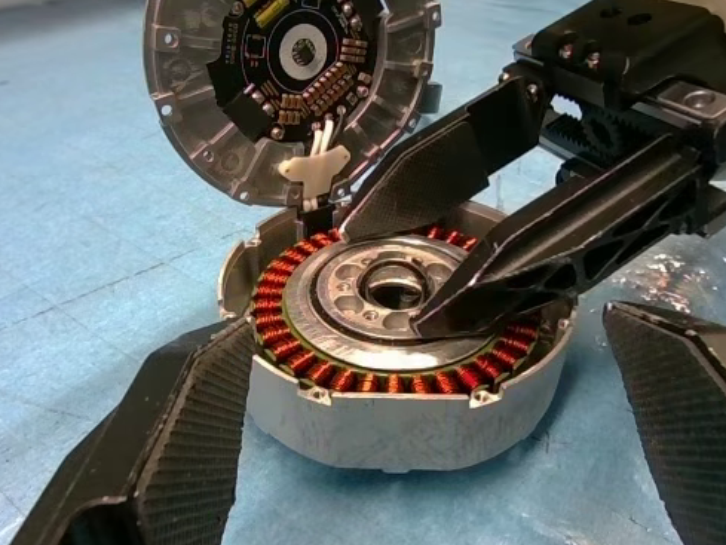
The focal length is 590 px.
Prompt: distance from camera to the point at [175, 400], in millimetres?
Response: Somewhere near 74 millimetres.

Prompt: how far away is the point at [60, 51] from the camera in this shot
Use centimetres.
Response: Roughly 41.8 centimetres from the viewpoint.

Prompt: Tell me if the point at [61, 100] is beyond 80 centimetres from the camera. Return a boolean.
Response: False

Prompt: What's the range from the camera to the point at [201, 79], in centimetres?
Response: That's 14.9 centimetres.

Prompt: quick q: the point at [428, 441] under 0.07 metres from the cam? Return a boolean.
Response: False

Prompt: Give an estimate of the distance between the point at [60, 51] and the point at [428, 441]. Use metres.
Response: Just about 0.421 metres.

